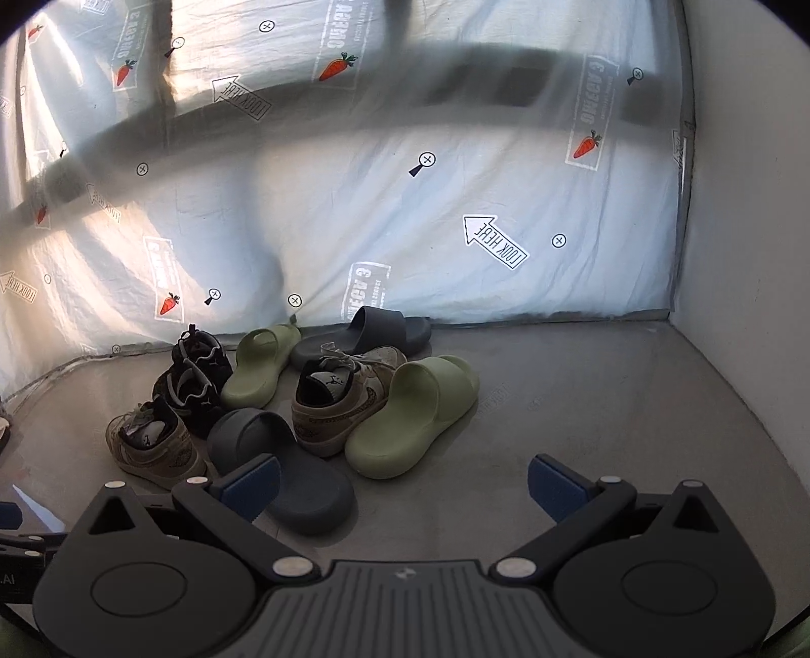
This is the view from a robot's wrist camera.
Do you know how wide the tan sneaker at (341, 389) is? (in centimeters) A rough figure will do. About 12 cm, judging by the image.
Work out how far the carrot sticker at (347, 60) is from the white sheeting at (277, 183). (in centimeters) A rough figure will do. My estimate is 26 cm.
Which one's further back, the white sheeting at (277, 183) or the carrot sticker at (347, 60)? Probably the white sheeting.
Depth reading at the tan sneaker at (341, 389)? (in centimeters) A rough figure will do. The tan sneaker at (341, 389) sits about 51 cm away.
